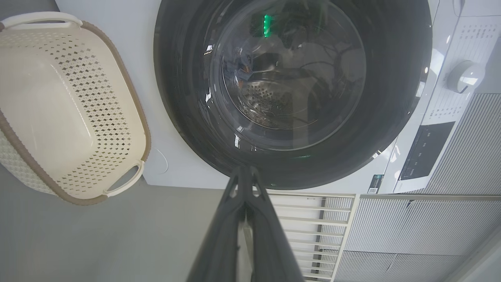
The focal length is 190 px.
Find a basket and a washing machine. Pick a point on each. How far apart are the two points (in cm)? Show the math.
Basket: pixel (75, 141), depth ~ 40.9 cm
Washing machine: pixel (289, 87), depth ~ 38.2 cm
Gap across the image ~ 47.4 cm
Depth gap = 40.9 - 38.2 = 2.7 cm
Total distance = sqrt(gap across the image**2 + depth gap**2) = sqrt(47.4**2 + 2.7**2) = 47.5 cm
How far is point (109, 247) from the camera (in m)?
0.471
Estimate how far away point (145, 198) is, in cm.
60.8
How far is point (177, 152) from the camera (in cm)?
49.3
